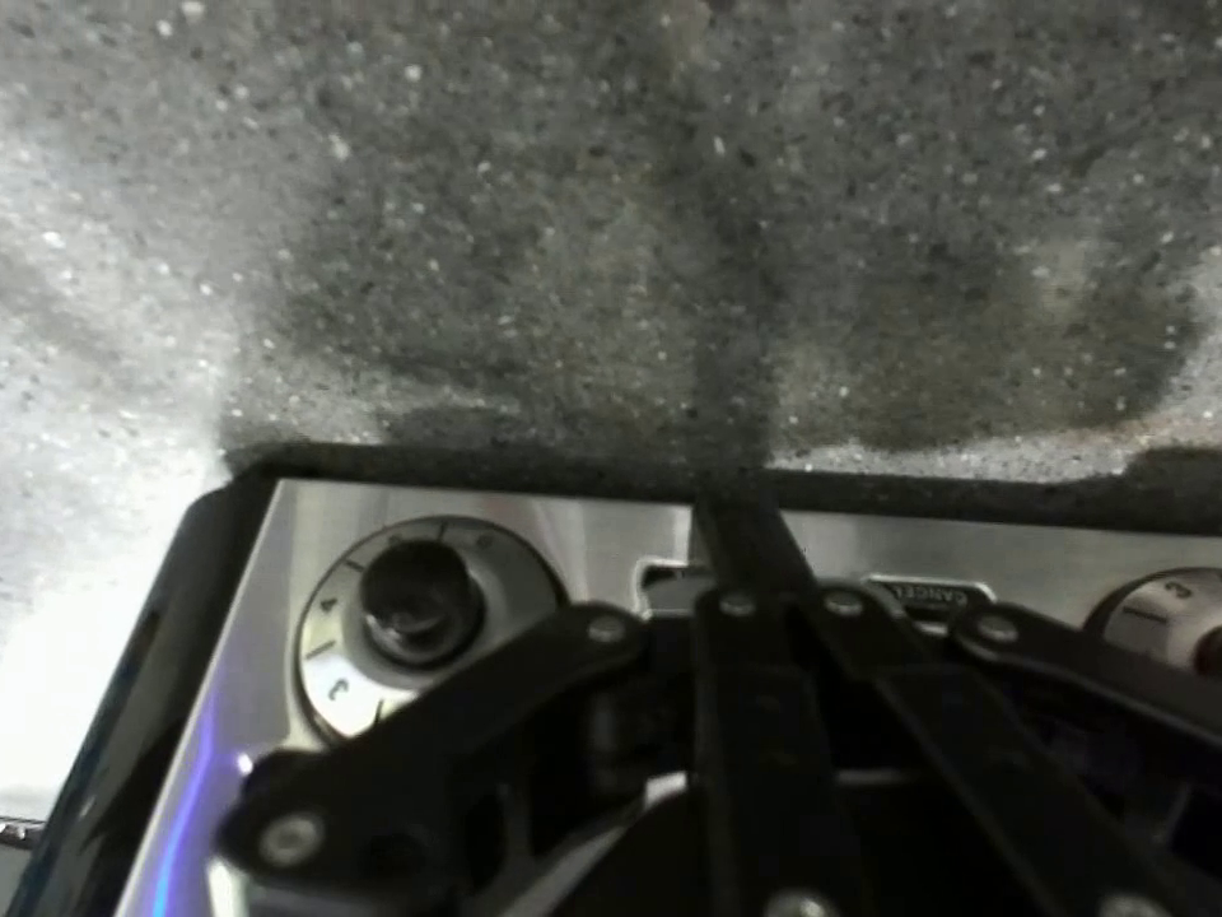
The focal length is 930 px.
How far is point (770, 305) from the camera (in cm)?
16.2
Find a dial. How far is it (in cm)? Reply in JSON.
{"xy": [424, 604], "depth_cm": 15.7}
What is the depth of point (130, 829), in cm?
15.6
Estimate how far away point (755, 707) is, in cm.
9.7
